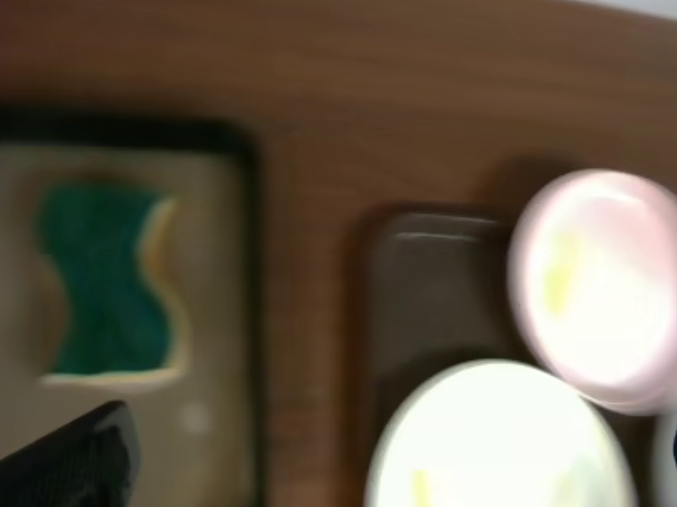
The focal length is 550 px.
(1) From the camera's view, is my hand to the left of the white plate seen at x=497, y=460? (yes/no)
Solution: yes
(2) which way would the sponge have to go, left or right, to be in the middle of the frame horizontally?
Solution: right
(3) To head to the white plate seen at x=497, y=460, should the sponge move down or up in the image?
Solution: down
